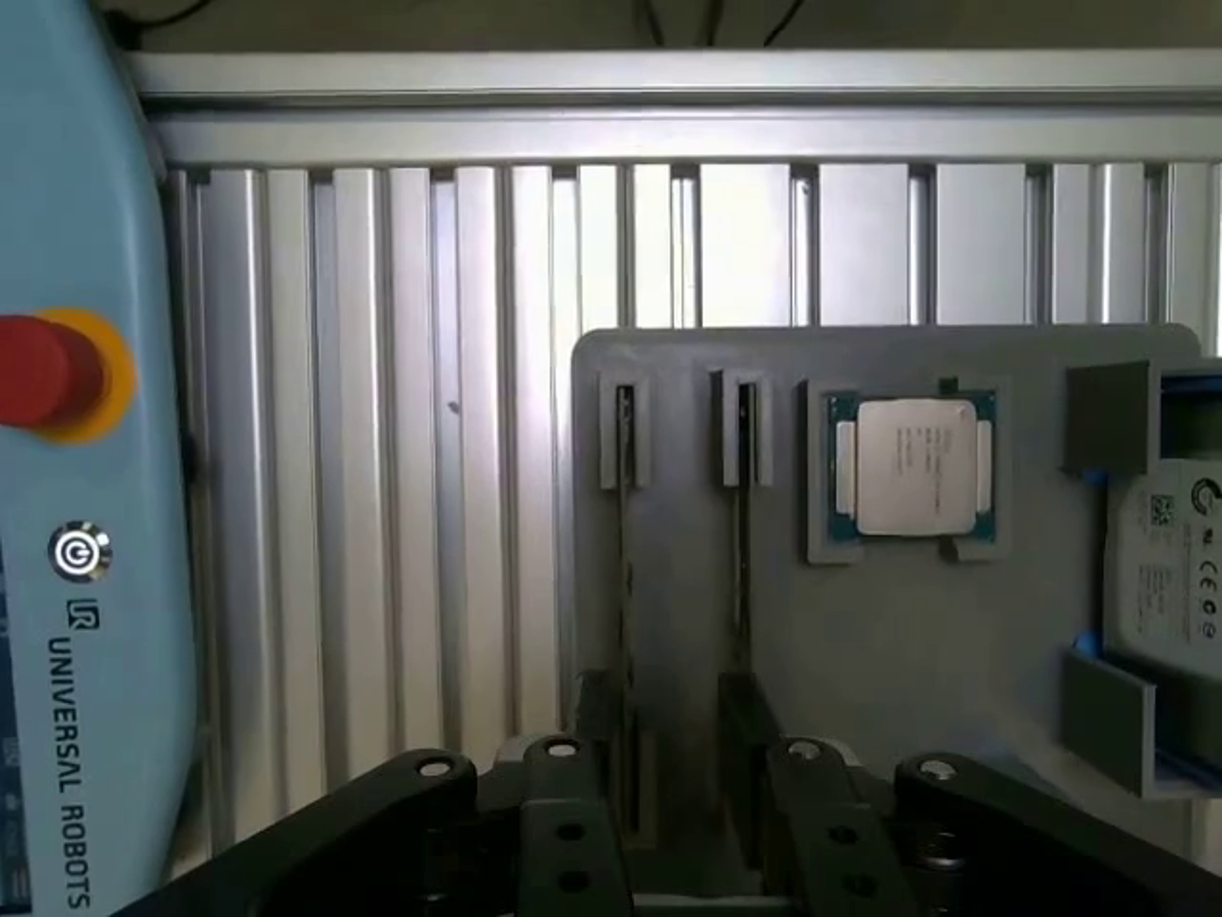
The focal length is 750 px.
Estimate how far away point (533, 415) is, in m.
0.252
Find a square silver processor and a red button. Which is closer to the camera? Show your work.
Square silver processor: pixel (913, 459), depth ≈ 23.2 cm
Red button: pixel (52, 373), depth ≈ 18.8 cm
Compare the depths: 18.8 < 23.2
Closer: red button
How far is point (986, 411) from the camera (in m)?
0.234
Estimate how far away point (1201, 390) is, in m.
0.205
